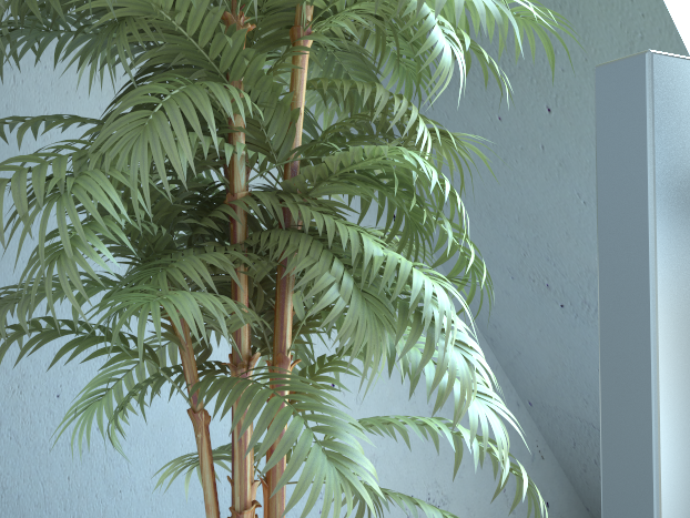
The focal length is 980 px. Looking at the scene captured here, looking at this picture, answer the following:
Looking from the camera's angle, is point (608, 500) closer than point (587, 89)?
Yes

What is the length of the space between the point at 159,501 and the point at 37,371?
1.53 ft

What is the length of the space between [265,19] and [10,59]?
1091 mm

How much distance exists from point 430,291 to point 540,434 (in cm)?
212

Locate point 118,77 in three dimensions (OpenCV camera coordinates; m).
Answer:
(-0.58, -0.46, 2.49)

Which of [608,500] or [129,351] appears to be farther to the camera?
[129,351]

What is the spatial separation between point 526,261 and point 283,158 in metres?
1.40

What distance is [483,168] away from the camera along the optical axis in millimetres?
2599

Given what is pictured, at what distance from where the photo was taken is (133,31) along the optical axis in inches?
51.0

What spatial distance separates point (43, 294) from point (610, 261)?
3.31 ft

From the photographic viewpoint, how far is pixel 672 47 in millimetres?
1970

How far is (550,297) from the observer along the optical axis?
2.73m

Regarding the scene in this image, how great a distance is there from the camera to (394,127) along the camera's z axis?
109 inches

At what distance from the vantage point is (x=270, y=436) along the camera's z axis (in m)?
1.22

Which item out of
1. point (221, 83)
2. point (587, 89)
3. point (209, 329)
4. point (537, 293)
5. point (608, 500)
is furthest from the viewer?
point (537, 293)

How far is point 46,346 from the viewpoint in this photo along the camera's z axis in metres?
2.36

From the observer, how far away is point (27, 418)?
7.62 ft

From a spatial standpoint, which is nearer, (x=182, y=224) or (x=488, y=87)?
(x=182, y=224)

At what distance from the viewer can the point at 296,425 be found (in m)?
1.23

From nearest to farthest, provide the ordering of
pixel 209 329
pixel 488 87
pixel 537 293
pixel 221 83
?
pixel 221 83 → pixel 209 329 → pixel 488 87 → pixel 537 293

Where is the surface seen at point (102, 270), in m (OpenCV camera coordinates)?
(-0.61, 0.03, 2.44)

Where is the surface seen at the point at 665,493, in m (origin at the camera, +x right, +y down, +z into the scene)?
(0.12, 0.09, 0.38)

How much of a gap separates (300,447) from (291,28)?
64cm
